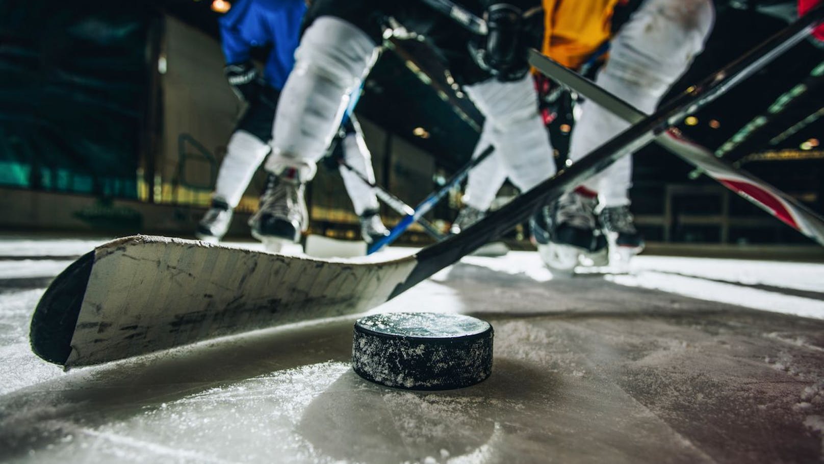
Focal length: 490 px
Subtracting the depth of the hockey puck seen at (422, 349) from that of the hockey stick shaft seen at (604, 157) gives 0.211 metres.
Judging by eye, pixel (314, 123) is 0.704 metres from the camera.
The camera sees pixel (103, 266) at a depth of 0.291 metres.
Relative to the camera, pixel (595, 132) sits at a depth of 0.785 metres.
